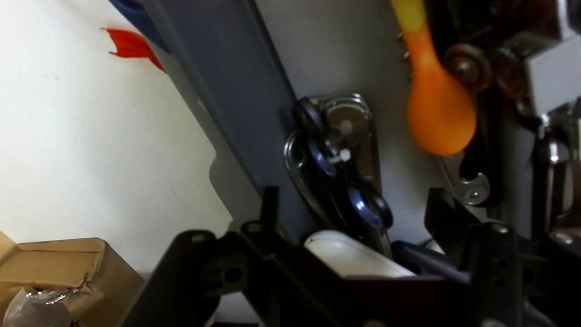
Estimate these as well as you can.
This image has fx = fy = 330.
(1) I'd like to know which is nearer the camera: the white handle at x=354, y=256 or the grey divider at x=227, y=77.
Solution: grey divider
(2) What's the distance from my viewpoint to the black scissors at x=337, y=190, in centimeters?
Solution: 17.8
(3) distance camera the orange spoon at x=440, y=114
Give it in centimeters.
Solution: 12.8
(4) The point at x=306, y=292 and the point at x=85, y=235: which one is nearer to the camera?
Solution: point at x=306, y=292
(5) Report the depth value at the point at x=166, y=180. Give it in centimeters.
Solution: 25.7
